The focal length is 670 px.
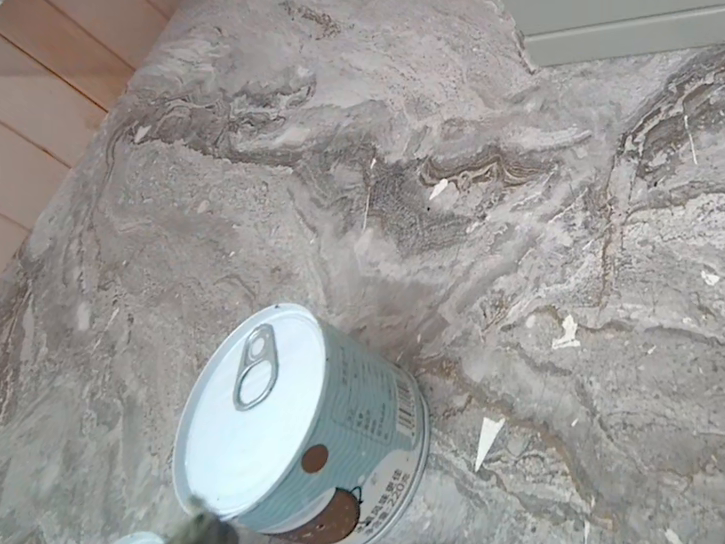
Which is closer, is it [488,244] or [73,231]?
[488,244]

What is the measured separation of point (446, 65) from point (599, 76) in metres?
0.116

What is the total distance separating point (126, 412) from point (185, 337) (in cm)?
5.0

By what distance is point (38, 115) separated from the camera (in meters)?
0.763

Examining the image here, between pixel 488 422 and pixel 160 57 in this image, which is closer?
pixel 488 422

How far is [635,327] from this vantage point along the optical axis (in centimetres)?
24.5

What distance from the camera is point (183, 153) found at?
577mm

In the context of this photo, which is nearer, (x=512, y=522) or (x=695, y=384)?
(x=695, y=384)

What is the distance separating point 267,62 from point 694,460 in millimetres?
452

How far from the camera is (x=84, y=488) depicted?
0.439 meters

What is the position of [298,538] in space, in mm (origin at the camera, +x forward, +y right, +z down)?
(275, -19, 89)

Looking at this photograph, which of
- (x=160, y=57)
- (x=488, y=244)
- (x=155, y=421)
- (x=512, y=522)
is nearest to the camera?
(x=512, y=522)

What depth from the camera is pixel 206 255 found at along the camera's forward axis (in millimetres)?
476

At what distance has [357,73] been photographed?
464 millimetres

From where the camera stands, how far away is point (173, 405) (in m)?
0.420

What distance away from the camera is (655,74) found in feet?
0.939

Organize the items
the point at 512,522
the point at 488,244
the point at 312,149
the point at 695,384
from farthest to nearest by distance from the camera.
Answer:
the point at 312,149, the point at 488,244, the point at 512,522, the point at 695,384

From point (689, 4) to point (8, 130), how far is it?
68.5 centimetres

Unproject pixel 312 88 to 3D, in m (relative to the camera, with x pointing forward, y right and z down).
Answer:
(0.494, -0.034, -0.126)

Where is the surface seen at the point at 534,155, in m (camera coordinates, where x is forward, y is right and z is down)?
(0.317, 0.084, -0.053)

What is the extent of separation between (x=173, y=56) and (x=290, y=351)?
1.659ft

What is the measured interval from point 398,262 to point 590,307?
115 millimetres

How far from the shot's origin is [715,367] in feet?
0.713
